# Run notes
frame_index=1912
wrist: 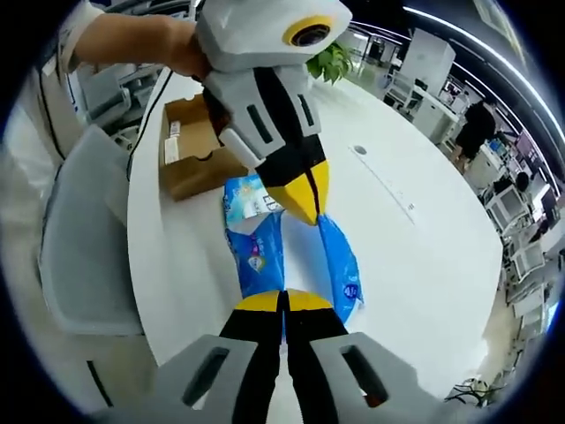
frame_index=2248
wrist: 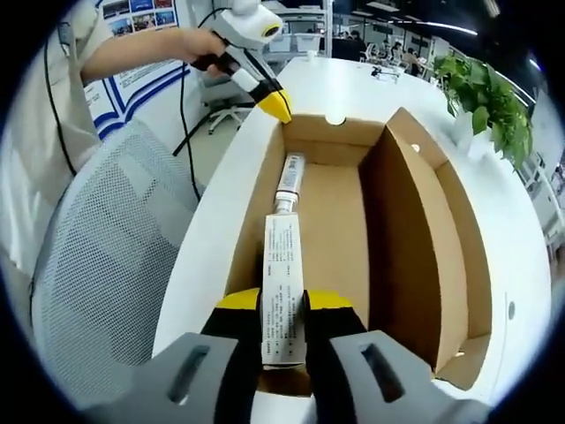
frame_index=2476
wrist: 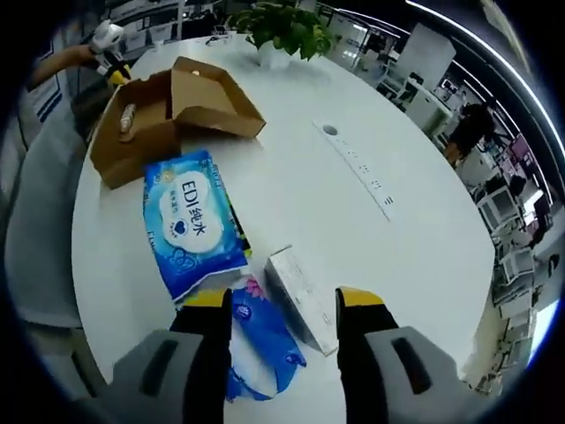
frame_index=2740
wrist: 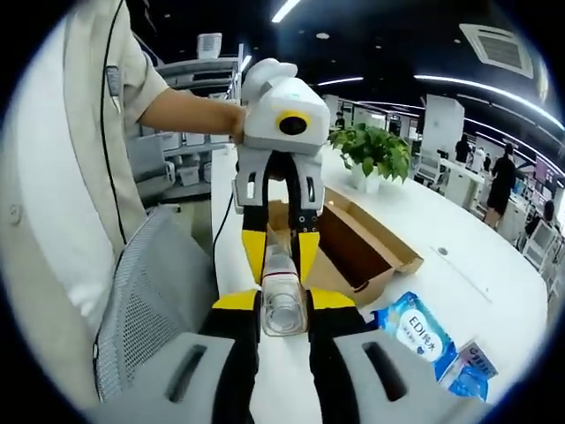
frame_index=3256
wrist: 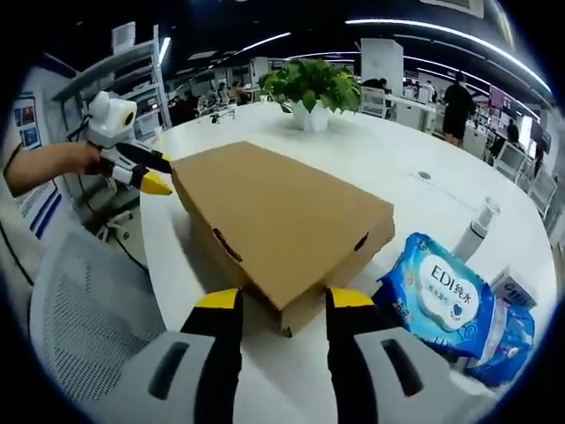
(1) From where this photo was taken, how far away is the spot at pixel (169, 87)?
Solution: 4.38 m.
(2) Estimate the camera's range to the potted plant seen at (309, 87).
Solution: 0.52 m.
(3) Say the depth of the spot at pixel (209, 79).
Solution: 4.90 m.
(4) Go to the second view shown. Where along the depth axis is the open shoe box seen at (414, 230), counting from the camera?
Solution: 0.14 m.
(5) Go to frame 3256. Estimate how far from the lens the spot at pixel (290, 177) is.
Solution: 0.20 m.
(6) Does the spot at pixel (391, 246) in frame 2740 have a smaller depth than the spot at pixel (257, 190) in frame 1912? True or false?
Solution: False.
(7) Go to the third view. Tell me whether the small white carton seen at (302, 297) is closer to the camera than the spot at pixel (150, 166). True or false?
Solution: True.
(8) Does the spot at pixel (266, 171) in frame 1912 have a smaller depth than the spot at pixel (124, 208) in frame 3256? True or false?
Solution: True.
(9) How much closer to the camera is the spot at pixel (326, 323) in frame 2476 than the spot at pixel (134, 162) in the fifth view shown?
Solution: 0.09 m.
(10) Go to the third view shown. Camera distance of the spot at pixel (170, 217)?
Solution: 0.20 m.
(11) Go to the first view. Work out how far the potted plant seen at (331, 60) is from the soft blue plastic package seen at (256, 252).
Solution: 0.73 m.
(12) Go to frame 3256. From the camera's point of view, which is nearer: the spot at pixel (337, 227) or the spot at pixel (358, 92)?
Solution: The spot at pixel (337, 227).
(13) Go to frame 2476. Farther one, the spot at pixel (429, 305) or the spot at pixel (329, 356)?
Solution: The spot at pixel (429, 305).
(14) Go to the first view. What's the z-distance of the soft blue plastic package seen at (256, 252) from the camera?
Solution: 0.14 m.
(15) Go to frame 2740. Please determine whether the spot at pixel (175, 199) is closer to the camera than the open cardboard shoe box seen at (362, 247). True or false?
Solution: False.
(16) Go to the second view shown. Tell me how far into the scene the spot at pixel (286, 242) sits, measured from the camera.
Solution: 0.14 m.
